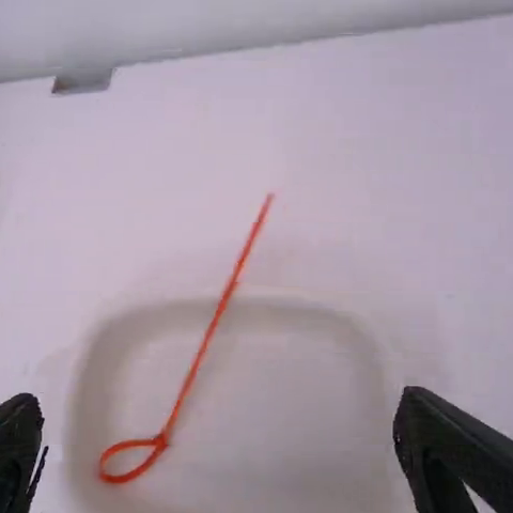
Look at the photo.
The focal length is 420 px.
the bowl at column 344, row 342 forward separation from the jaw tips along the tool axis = 14.2 cm
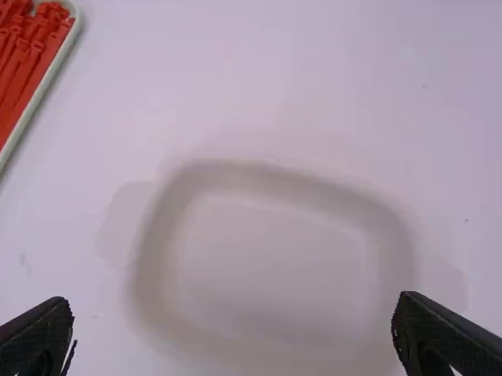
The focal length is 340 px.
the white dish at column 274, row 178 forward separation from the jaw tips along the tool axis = 16.6 cm
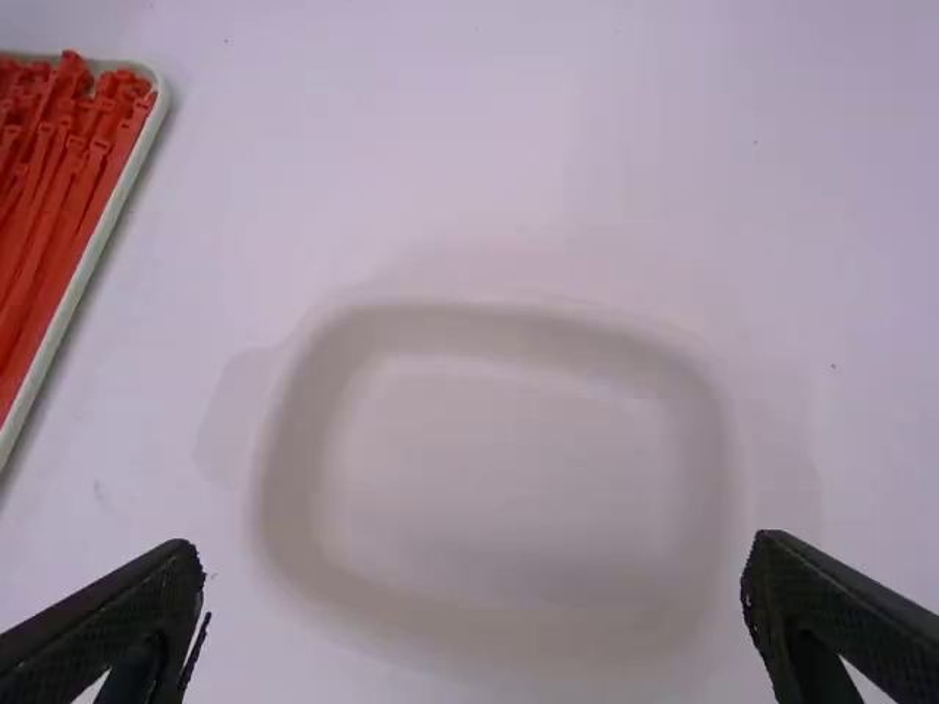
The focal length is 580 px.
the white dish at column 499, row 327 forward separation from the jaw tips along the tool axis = 16.8 cm
